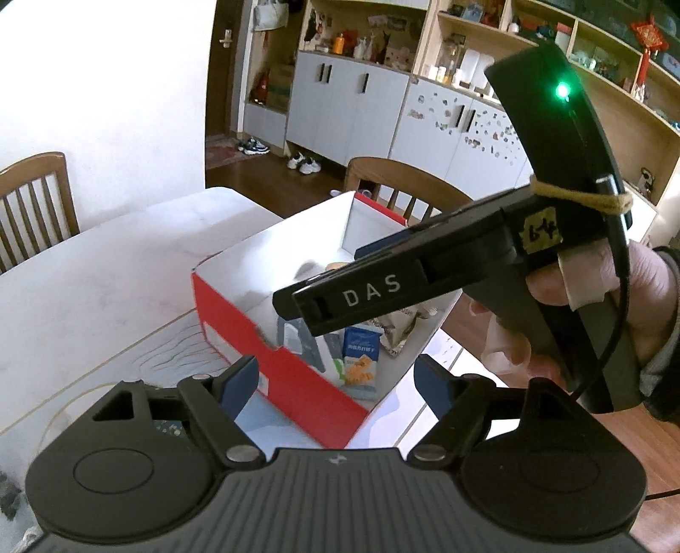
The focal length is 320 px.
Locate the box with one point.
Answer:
[297,374]

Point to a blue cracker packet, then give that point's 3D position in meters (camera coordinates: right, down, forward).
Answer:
(359, 362), at (0.026, 0.087, 0.350)

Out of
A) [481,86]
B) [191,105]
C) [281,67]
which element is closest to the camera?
[191,105]

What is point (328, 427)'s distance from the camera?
0.260 m

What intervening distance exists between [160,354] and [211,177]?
2.246 metres

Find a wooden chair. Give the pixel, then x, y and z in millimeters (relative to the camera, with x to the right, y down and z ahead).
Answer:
(407,187), at (194, -268, 828)

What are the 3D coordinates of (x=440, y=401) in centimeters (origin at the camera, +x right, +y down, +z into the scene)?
(3.8, 4.3, 10.6)

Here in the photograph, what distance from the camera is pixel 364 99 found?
1871 millimetres

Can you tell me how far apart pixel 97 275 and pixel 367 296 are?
1.508 ft

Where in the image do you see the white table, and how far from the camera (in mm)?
[106,289], 368 mm

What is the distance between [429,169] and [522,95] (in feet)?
6.353

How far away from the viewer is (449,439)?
0.209 feet

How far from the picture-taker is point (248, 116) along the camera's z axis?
2675 millimetres

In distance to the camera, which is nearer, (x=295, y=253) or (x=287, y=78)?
(x=295, y=253)

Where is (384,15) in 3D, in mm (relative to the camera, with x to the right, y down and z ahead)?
(357, -2009, 1716)

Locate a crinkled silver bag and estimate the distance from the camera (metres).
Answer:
(399, 327), 0.397 metres

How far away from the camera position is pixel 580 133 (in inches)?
3.02

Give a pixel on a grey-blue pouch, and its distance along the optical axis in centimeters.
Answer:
(297, 342), 31.1 centimeters

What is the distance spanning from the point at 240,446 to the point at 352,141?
2.293 metres

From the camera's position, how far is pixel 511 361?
148 millimetres

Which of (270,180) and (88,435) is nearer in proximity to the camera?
(88,435)

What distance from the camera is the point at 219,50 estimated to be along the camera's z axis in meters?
2.170

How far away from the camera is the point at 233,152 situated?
2595 millimetres
